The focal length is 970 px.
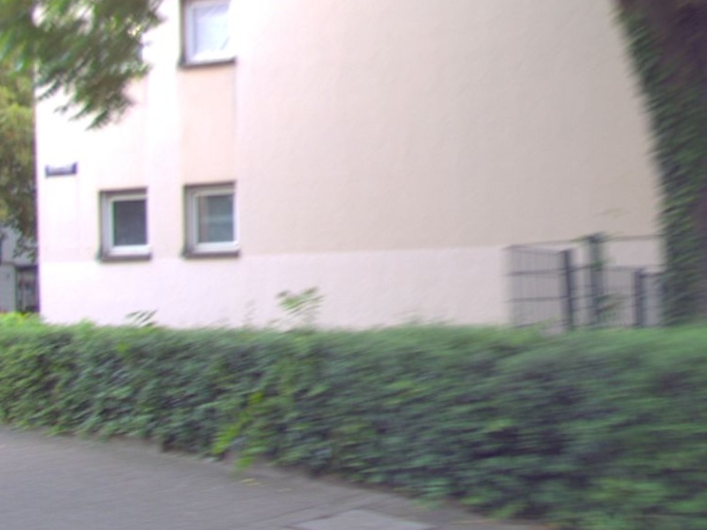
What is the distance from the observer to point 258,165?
14.6 metres

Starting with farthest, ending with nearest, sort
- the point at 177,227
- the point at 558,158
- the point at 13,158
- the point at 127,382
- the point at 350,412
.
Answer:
the point at 13,158
the point at 177,227
the point at 558,158
the point at 127,382
the point at 350,412

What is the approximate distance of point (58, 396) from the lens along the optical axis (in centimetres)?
1091

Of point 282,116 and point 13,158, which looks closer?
point 282,116

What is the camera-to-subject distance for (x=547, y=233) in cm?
1230

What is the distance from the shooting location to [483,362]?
5.83 meters

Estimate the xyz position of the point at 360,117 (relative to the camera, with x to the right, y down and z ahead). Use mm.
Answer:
(140, -1982, 13741)

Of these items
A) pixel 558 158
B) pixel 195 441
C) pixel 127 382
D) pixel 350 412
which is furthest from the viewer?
pixel 558 158

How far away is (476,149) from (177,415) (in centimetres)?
573

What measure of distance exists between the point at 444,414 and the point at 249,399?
2.35 metres

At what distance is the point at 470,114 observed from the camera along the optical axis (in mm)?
12895

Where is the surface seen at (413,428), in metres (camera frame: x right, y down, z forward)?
(0.39, 1.02, 6.24)

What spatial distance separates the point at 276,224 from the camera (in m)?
14.4

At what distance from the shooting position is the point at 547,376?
5427 mm

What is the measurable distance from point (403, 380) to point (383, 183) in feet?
24.3

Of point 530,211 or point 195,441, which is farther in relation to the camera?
point 530,211

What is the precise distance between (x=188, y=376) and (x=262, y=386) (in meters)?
1.15

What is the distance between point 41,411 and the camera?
1119 cm

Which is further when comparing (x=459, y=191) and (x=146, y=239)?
(x=146, y=239)

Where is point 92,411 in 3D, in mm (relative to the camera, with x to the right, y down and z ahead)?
(-2561, 1439, 10391)

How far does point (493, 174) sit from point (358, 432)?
671 centimetres

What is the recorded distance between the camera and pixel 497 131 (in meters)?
12.7

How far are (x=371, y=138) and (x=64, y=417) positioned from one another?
5.38m
